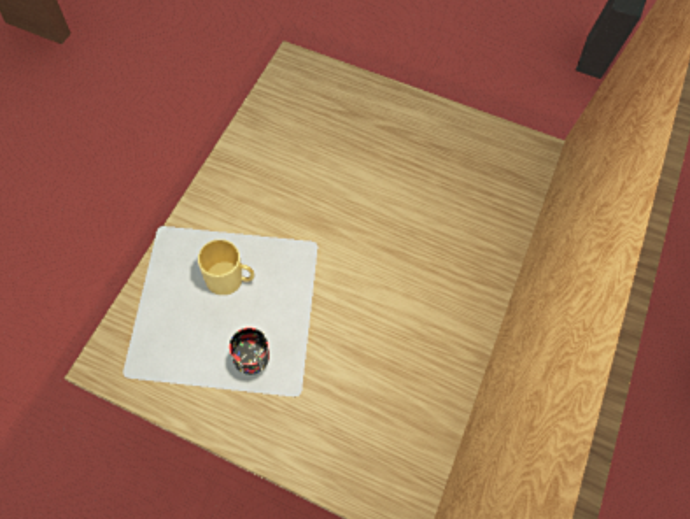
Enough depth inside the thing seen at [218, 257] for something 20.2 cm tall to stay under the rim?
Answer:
no
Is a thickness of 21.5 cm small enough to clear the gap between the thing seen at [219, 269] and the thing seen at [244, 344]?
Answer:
no
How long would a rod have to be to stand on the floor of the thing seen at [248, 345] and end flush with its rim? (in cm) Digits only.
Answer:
6.6
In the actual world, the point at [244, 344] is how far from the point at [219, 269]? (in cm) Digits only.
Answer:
17.5
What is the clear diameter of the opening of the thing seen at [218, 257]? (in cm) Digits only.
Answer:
7.6
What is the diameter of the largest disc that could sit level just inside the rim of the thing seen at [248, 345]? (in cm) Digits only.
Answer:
7.1
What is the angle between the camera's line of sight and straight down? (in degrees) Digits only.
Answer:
27
